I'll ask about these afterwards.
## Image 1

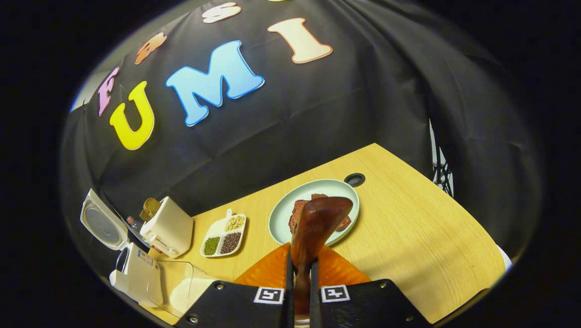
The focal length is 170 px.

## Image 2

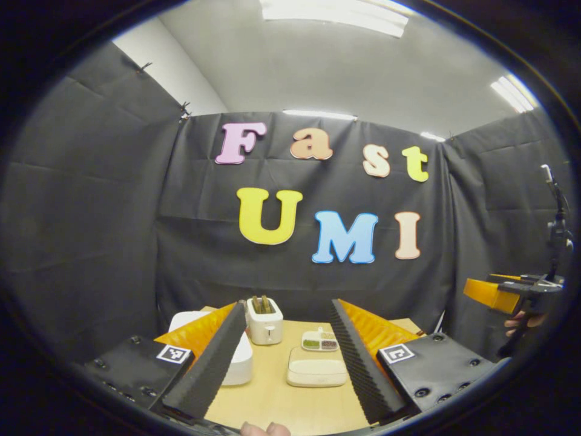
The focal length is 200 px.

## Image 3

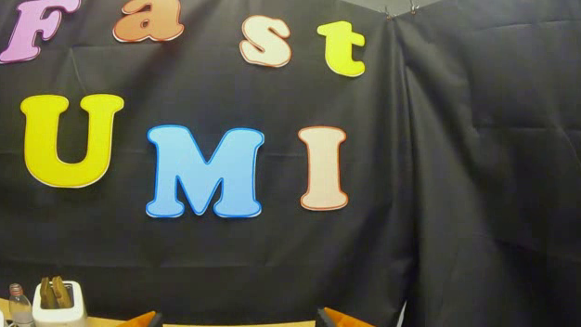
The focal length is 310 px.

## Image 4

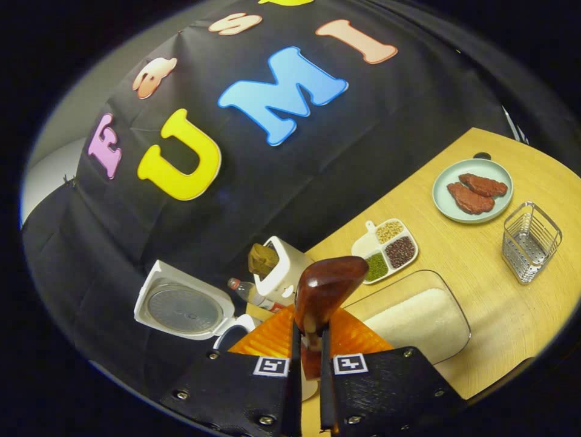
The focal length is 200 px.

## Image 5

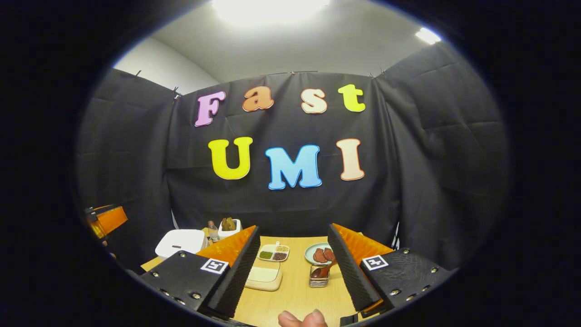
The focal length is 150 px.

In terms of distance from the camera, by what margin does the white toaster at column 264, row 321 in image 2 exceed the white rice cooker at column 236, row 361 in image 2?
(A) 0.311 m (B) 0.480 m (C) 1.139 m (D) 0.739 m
(A) 0.311 m
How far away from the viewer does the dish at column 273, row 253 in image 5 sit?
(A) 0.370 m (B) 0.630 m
(B) 0.630 m
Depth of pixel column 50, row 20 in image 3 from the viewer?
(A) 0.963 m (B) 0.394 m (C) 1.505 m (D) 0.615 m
(D) 0.615 m
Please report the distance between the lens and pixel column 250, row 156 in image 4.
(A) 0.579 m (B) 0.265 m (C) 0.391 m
(A) 0.579 m
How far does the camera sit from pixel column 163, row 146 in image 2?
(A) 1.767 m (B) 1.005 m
(B) 1.005 m
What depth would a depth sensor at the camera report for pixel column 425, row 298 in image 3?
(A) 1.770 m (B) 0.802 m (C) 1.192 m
(B) 0.802 m
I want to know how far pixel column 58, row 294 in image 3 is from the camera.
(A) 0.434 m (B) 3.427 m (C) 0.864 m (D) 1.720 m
(A) 0.434 m
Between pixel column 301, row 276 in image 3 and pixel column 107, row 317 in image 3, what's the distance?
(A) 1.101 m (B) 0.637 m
(B) 0.637 m
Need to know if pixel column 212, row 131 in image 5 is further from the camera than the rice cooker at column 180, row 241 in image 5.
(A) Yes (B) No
(A) Yes
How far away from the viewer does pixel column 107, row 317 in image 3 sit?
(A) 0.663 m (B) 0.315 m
(A) 0.663 m
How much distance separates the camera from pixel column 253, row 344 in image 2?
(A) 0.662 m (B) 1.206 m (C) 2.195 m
(A) 0.662 m
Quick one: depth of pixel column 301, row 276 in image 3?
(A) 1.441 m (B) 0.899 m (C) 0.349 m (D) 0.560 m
(B) 0.899 m
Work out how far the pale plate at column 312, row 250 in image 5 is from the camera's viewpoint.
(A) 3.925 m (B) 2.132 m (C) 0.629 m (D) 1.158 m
(C) 0.629 m
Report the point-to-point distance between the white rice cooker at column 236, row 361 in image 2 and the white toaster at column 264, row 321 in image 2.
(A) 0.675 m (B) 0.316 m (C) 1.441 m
(B) 0.316 m
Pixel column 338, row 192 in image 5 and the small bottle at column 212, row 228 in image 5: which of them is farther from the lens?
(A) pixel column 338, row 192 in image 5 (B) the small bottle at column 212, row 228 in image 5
(A) pixel column 338, row 192 in image 5
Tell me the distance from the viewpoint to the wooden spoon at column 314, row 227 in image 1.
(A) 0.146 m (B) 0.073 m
(B) 0.073 m
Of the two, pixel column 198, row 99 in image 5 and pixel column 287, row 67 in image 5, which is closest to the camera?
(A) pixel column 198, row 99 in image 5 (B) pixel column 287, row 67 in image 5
(A) pixel column 198, row 99 in image 5
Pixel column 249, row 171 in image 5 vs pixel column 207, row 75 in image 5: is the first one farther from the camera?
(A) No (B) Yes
(A) No
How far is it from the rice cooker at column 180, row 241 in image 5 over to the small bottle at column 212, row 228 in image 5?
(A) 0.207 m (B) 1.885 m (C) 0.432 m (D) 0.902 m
(A) 0.207 m
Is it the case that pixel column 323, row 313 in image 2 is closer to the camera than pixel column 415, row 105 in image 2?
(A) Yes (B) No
(A) Yes
